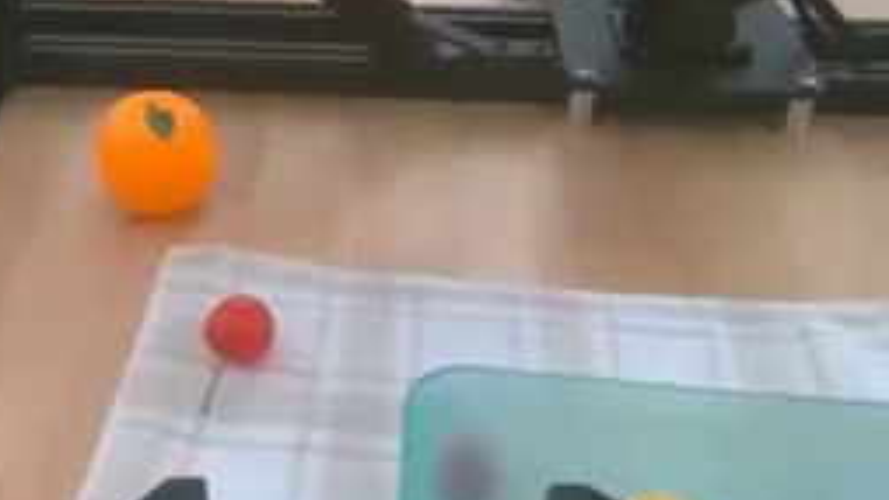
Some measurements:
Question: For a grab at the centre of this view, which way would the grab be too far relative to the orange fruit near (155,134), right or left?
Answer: Right

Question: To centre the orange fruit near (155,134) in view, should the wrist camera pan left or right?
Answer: Left

